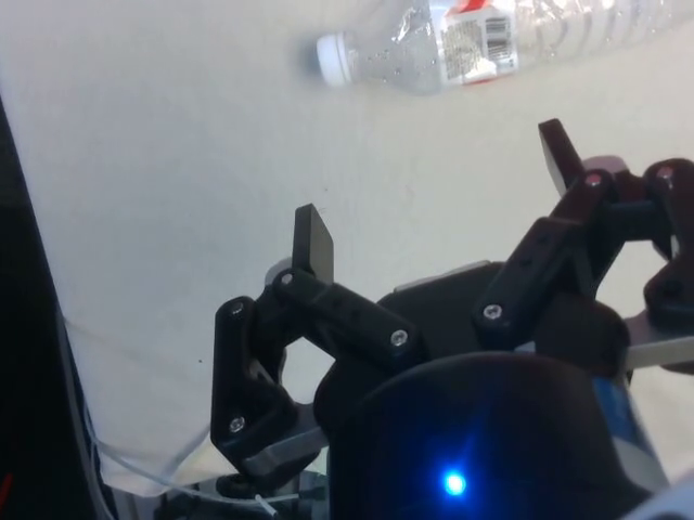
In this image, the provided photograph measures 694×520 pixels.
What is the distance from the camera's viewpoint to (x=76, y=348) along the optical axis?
2.107 feet

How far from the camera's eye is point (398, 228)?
1.821ft

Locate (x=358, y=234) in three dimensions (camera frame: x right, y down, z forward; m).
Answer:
(0.008, -0.032, 0.559)

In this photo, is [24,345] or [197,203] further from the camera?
[24,345]

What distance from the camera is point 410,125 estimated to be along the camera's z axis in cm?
49.5

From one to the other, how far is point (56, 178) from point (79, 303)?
0.13 meters

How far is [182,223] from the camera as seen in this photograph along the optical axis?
550 millimetres

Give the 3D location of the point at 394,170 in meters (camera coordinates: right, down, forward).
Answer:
(0.035, -0.080, 0.519)

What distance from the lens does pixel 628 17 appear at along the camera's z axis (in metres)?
0.39

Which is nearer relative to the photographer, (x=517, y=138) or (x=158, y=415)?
(x=517, y=138)

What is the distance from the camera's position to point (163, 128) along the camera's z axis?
19.45 inches

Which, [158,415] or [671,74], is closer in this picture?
[671,74]

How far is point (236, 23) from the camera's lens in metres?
0.45

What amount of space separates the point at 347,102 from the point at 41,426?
81.7 cm

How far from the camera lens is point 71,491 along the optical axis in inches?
41.07

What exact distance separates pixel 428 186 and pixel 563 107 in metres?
0.12

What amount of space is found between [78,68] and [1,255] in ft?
2.81

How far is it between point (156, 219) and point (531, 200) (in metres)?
0.31

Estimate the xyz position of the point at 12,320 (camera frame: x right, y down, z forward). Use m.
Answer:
(-0.534, 0.077, 1.056)

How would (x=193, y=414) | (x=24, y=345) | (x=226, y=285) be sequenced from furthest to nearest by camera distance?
(x=24, y=345)
(x=193, y=414)
(x=226, y=285)

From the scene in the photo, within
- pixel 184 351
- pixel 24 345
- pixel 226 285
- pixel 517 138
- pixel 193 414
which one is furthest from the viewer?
pixel 24 345

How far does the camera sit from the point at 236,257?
22.56 inches

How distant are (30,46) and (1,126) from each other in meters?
0.08
